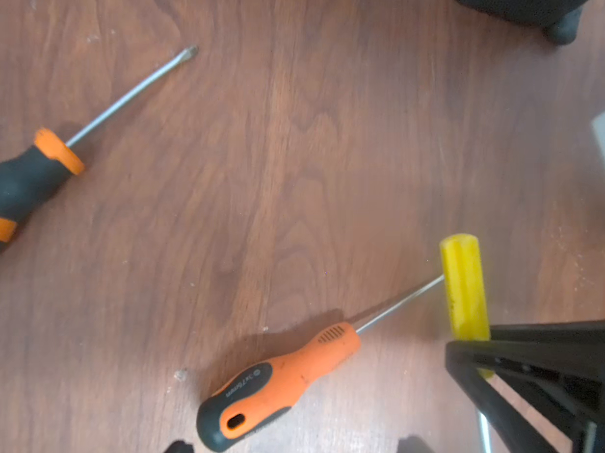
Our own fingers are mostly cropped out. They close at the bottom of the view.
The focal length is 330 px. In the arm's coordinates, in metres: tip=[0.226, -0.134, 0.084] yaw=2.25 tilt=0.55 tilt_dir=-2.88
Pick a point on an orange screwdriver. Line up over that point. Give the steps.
Orange screwdriver: pixel (262, 393)
Spot straight below the gripper: (270, 390)
Error right in the image ≈ -0.004 m
Error up in the image ≈ 0.000 m
Image right, in the arm's axes = (cos(yaw), sin(yaw)) = (cos(2.25), sin(2.25)) = (-0.628, 0.778)
Image up, in the arm's axes = (-sin(yaw), cos(yaw)) = (-0.778, -0.628)
Move = error right × image right + error up × image up = -0.004 × (-0.628, 0.778) + 0.000 × (-0.778, -0.628) = (0.003, -0.003) m
Goal = tip + move = (0.226, -0.134) + (0.003, -0.003) = (0.229, -0.137) m
Length of the move = √(0.003² + (-0.003)²) = 0.004 m
Lined up to begin with (within 0.02 m)? 0.004 < 0.02, so yes
